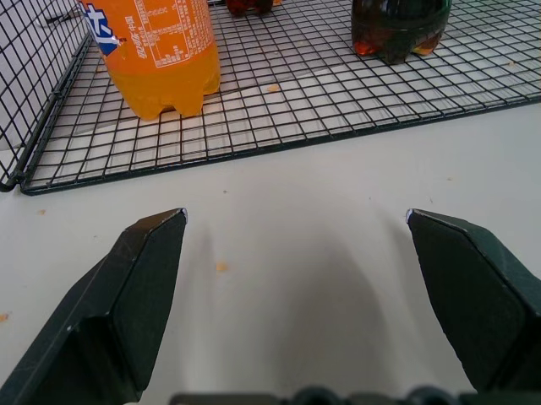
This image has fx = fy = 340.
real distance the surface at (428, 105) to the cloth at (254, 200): no cloth in view
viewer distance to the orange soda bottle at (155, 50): 6.6 in
